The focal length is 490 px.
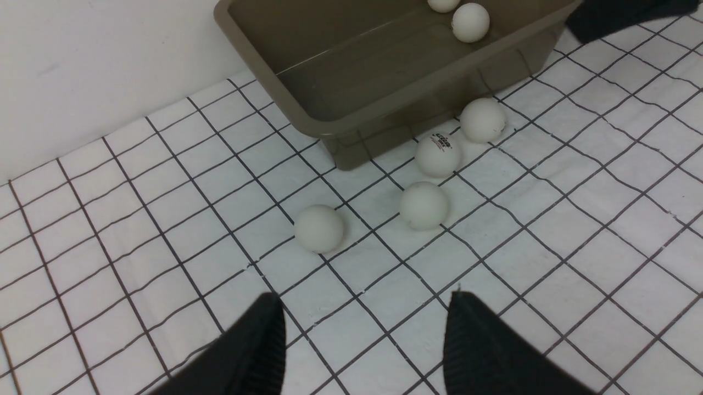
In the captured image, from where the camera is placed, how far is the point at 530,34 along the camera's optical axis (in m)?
0.413

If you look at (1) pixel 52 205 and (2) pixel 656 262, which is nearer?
(2) pixel 656 262

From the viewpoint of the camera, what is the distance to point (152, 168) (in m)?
0.488

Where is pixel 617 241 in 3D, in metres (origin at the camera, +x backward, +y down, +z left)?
(-0.394, 0.030, -0.208)

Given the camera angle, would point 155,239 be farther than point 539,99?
No

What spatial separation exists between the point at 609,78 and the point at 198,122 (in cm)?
42.1

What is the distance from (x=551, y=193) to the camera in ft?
1.396

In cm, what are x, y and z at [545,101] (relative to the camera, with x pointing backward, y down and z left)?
(-49.0, -10.1, -18.9)

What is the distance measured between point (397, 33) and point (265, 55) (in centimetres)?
15.7

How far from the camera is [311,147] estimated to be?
0.486 metres

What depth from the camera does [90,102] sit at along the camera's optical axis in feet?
1.613

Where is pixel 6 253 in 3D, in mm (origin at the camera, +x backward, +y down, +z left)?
(-443, 45, 310)

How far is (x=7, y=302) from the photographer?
1.357ft

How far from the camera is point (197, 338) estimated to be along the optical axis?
1.244 feet

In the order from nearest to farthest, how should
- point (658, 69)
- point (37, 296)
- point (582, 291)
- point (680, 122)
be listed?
point (582, 291), point (37, 296), point (680, 122), point (658, 69)

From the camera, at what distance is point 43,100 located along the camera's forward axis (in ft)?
1.529

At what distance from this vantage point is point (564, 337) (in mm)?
354

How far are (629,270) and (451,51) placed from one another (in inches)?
11.63

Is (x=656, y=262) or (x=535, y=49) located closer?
(x=656, y=262)

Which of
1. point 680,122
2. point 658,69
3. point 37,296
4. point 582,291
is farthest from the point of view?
point 658,69

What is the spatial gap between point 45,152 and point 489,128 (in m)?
0.436

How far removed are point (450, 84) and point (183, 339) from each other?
29.8 cm

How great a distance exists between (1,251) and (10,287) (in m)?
0.044
